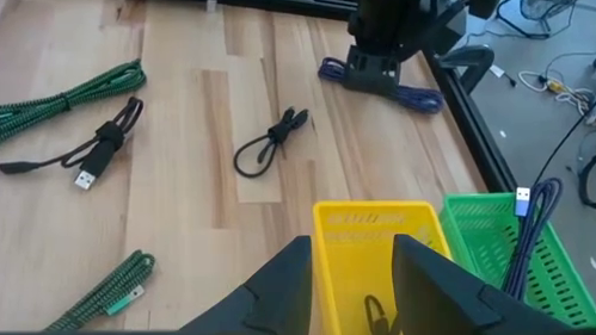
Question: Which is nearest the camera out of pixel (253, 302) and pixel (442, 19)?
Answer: pixel (253, 302)

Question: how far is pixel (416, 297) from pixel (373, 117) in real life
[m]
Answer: 0.403

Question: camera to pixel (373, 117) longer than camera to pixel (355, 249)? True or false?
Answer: True.

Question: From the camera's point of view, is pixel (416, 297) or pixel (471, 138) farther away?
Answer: pixel (471, 138)

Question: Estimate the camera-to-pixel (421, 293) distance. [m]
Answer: 0.082

